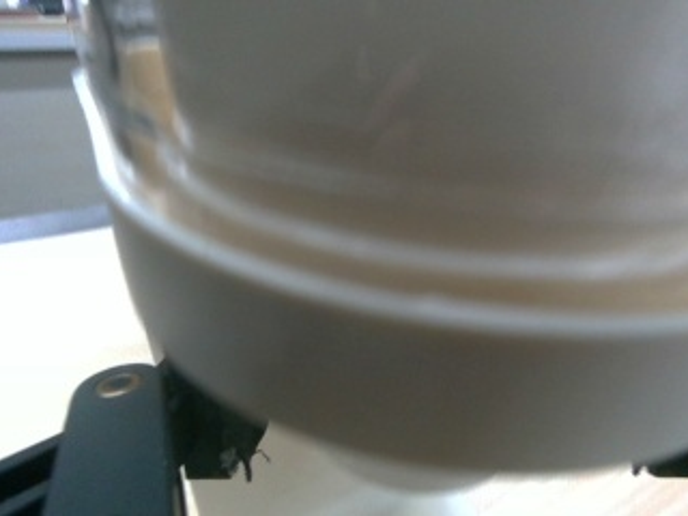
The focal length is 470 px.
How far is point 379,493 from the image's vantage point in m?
0.210

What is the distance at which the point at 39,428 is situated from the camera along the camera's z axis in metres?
0.262

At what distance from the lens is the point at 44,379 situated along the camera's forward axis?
0.969ft

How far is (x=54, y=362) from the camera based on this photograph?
307mm

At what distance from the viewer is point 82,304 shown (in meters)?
0.361

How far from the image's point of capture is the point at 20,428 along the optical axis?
0.864 feet

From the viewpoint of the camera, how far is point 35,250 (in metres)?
0.436
